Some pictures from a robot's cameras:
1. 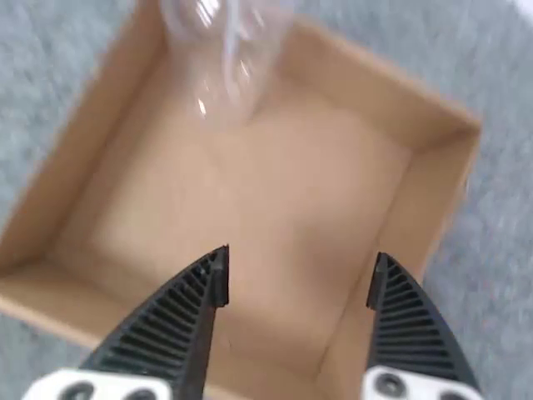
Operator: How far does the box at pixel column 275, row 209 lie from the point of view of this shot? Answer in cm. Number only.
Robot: 21.6
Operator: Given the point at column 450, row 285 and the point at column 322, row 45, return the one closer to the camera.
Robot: point at column 322, row 45
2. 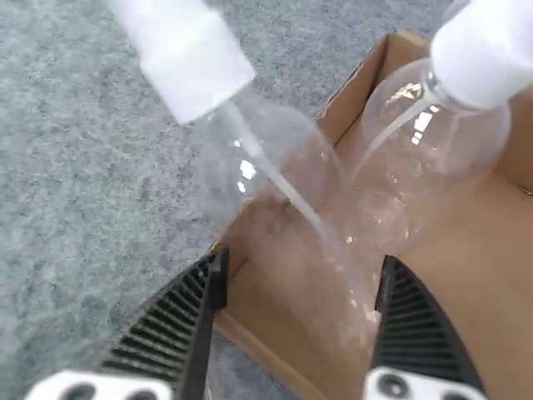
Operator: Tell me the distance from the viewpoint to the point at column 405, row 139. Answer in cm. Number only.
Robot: 11.8
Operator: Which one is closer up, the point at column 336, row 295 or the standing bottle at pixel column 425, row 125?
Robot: standing bottle at pixel column 425, row 125
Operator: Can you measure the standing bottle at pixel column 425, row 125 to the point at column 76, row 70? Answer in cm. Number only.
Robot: 21.0
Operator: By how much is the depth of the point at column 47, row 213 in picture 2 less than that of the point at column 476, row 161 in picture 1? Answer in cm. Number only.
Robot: 4.3
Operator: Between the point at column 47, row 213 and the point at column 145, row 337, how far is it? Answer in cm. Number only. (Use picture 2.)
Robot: 13.3
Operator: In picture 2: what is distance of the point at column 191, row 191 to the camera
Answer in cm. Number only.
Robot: 19.5
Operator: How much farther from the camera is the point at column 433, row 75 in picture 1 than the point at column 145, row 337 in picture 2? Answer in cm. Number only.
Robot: 14.7
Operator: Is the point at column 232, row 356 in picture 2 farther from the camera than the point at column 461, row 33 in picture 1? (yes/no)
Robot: no
